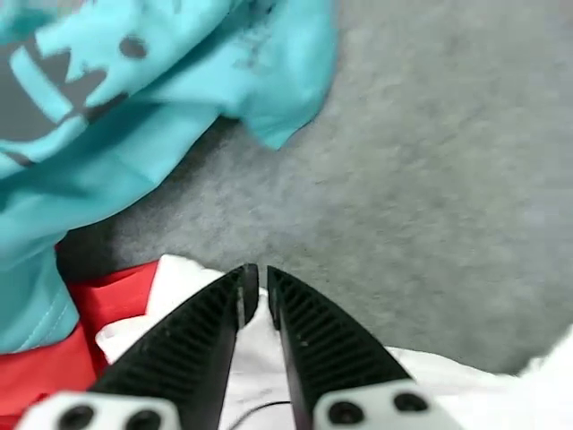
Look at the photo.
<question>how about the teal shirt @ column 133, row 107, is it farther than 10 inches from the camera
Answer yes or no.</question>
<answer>No</answer>
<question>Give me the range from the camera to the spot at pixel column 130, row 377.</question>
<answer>Approx. 3.3 inches</answer>
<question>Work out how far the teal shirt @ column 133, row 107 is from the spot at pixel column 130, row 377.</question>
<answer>Approx. 5.0 inches</answer>
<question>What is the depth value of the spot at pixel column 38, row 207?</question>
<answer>Approx. 6.2 inches</answer>
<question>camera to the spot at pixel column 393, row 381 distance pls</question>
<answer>Approx. 3.2 inches</answer>
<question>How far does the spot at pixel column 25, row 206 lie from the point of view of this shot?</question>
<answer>Approx. 6.1 inches</answer>
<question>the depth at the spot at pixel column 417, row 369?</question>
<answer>Approx. 9.9 inches</answer>
